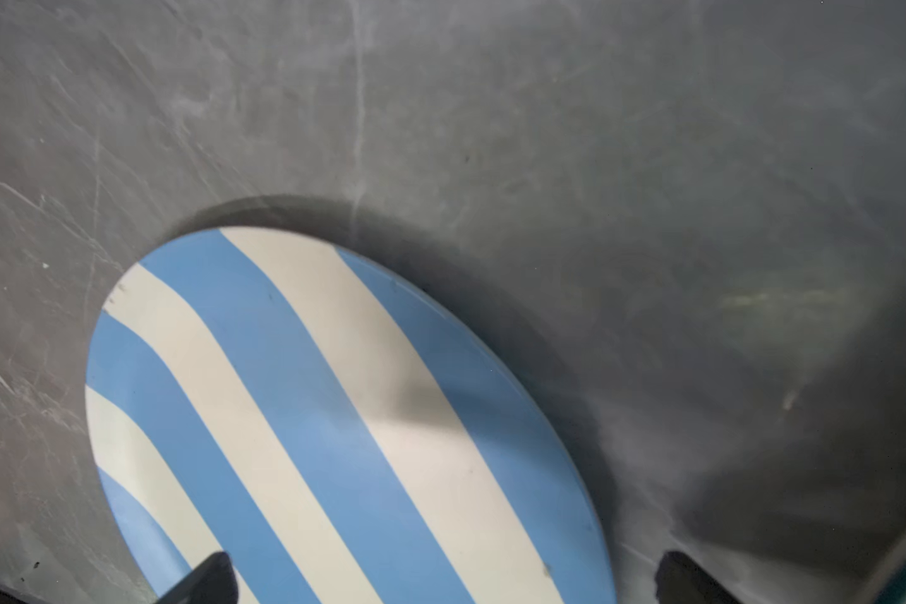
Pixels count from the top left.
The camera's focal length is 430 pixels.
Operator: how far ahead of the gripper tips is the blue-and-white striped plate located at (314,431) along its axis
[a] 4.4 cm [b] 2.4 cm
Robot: a
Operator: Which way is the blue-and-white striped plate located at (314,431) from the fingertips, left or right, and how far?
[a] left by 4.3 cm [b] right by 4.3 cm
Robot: a
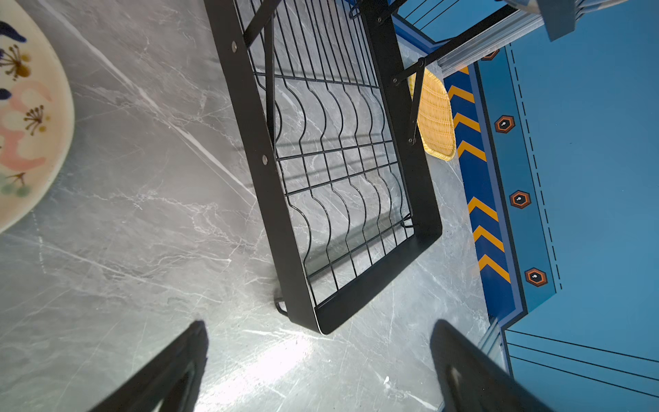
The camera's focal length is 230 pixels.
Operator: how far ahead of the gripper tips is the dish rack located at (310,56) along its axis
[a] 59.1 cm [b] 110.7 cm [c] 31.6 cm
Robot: c
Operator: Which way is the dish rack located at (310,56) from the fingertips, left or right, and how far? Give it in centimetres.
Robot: left by 1.7 cm
